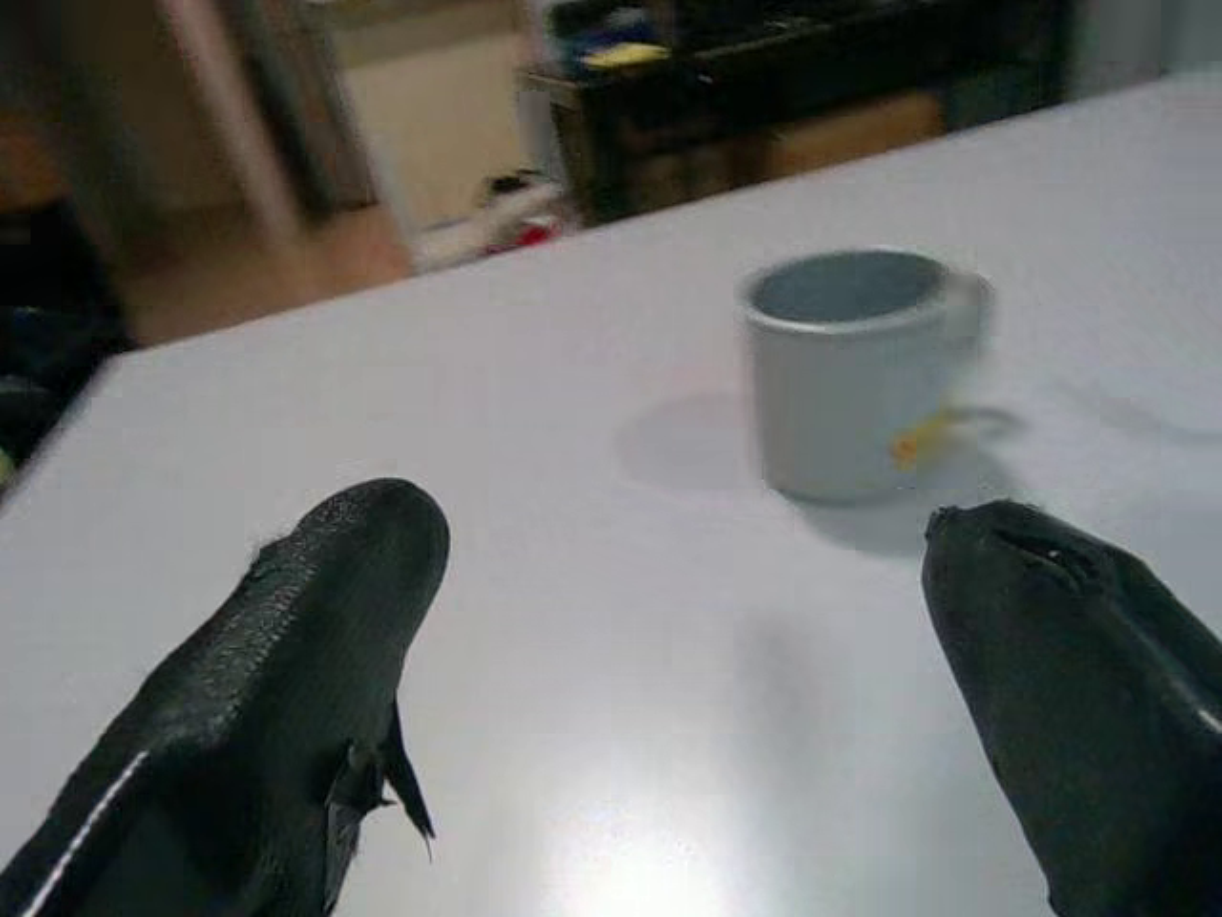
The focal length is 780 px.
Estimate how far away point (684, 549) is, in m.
0.294
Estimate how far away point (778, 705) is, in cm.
22.9
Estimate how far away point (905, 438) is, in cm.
27.9
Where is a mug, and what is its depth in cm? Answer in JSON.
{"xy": [863, 335], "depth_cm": 25.2}
